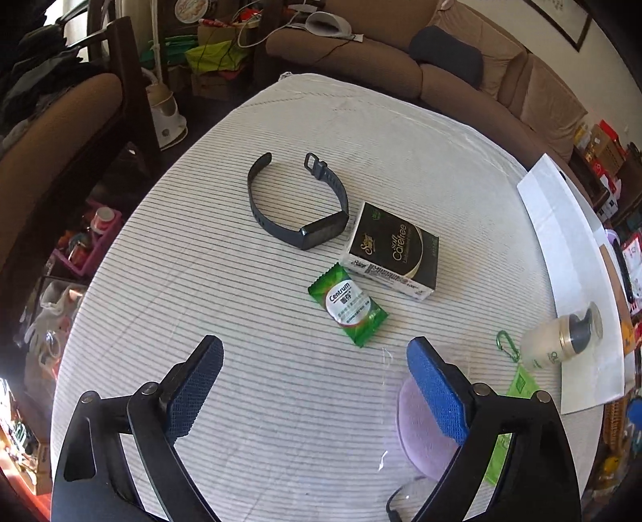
Report the depth value at pixel 283,237. Use cm.
Answer: 18.3cm.
Please tell me the depth of pixel 288,98 as seen from the camera. Use cm.
Answer: 30.7cm.
In three-dimensional space, how far apart are pixel 201,184 and pixel 187,303 in cm?
Answer: 11.5cm.
depth of pixel 345,378
Use cm.
Answer: 15.2cm.
Pixel 187,303 is how far from the camera in cm?
Answer: 15.4cm.
Where along the depth axis is pixel 492,270, counting from the camera in cm?
Answer: 22.6cm.
Would you say pixel 201,184 sits under 9cm away from the camera?
Answer: No.
How far into the scene is pixel 121,170, counting from the camera in cm?
Answer: 67.2cm.
